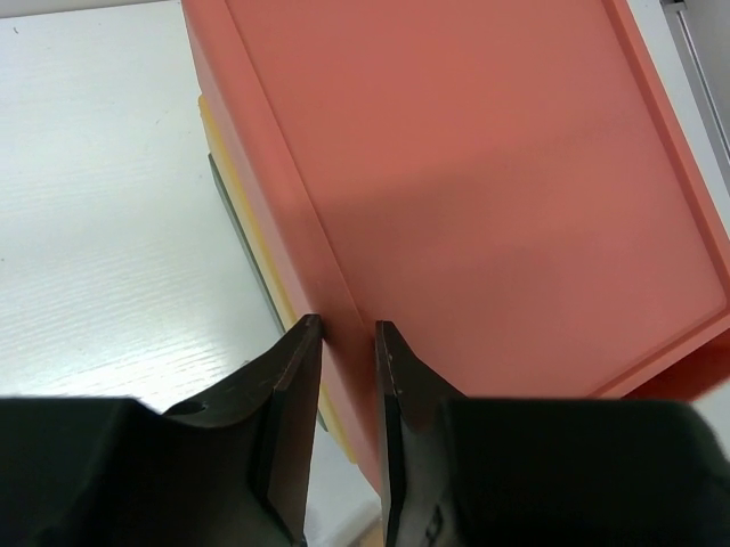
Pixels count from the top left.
Which is nearer to us in this shot, the point at [712, 108] or the point at [639, 361]? Tell me briefly.
The point at [639, 361] is nearer the lens.
Compared with the point at [653, 521], is the point at [472, 22] closer to the camera? Reply YES or NO.
NO.
Judging from the image, how far is the point at [639, 361] from the point at [529, 351]? Round it. Tell me briefly.
Around 5 cm, point to point.
How far are the point at [653, 521] and the point at [472, 22] from each other? Round it. Tell me briefly.
That's roughly 18 cm.
Now find how far the point at [712, 108] is from the point at [322, 19]. Round it. Tell me briefly.
60 cm or so.
Work out how far the point at [322, 19] is from the camera's viewpoint. Round it. Tell me briefly.
Around 15 cm.
distance from camera to the point at [529, 351]? Round it. Tell me briefly.
Close to 17 cm.
